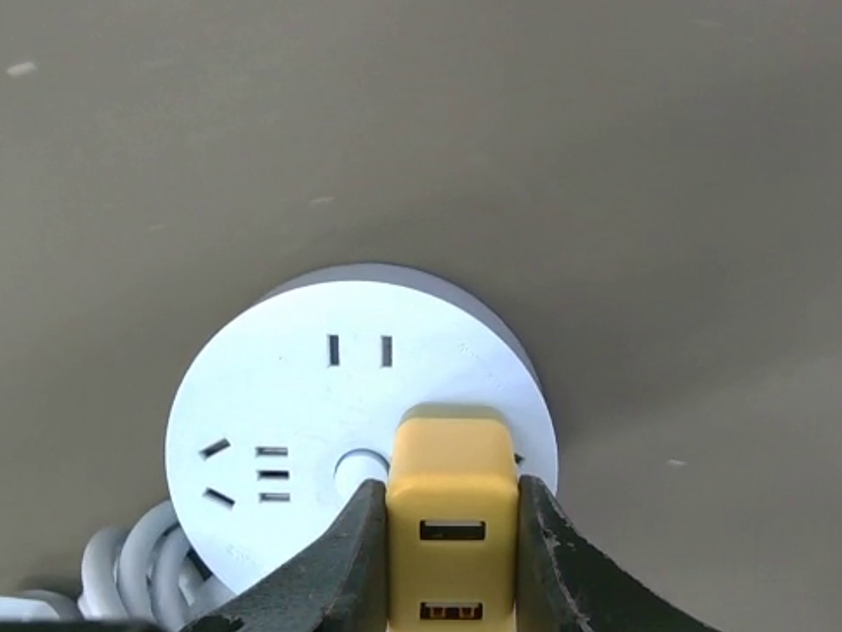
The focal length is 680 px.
[request] If something struck the white plug seen at (x=292, y=401) on its right as seen in the photo, would the white plug seen at (x=292, y=401) move toward the middle or the edge of the frame?
[reply] the edge
[request] Consider two statements: the boxy yellow plug seen at (x=453, y=474) is to the right of the white plug seen at (x=292, y=401), and the boxy yellow plug seen at (x=453, y=474) is to the left of the white plug seen at (x=292, y=401). Which statement holds, the second claim or the first claim?
[reply] the first claim
